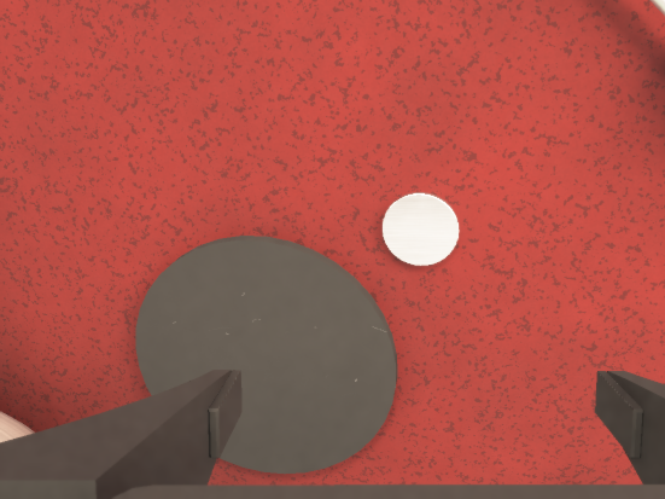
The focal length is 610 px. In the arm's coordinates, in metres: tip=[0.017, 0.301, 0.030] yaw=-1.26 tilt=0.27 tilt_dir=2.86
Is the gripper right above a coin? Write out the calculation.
Coin: at (420, 228)
Spot straight below the gripper: (435, 283)
Error right in the image ≈ -0.006 m
Error up in the image ≈ 0.019 m
Image right, in the arm's axes = (cos(yaw), sin(yaw)) = (cos(-1.26), sin(-1.26)) = (0.306, -0.952)
Image up, in the arm's axes = (-sin(yaw), cos(yaw)) = (0.952, 0.306)
Move = error right × image right + error up × image up = -0.006 × (0.306, -0.952) + 0.019 × (0.952, 0.306) = (0.016, 0.012) m
Target = tip + move = (0.017, 0.301) + (0.016, 0.012) = (0.033, 0.313) m
Length of the move = √(0.016² + 0.012²) = 0.02000 m
Lined up (within 0.02 m)? 0.02000 ≥ 0.02, so no
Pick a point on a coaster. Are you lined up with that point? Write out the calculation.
Coaster: at (280, 346)
Spot straight below the gripper: (435, 283)
Error right in the image ≈ -0.050 m
Error up in the image ≈ -0.025 m
Image right, in the arm's axes = (cos(yaw), sin(yaw)) = (cos(-1.26), sin(-1.26)) = (0.306, -0.952)
Image up, in the arm's axes = (-sin(yaw), cos(yaw)) = (0.952, 0.306)
Move = error right × image right + error up × image up = -0.050 × (0.306, -0.952) + (-0.025) × (0.952, 0.306) = (-0.039, 0.040) m
Target = tip + move = (0.017, 0.301) + (-0.039, 0.040) = (-0.022, 0.341) m
Length of the move = √((-0.039)² + 0.040²) = 0.056 m
Lined up (within 0.02 m)? 0.056 ≥ 0.02, so no
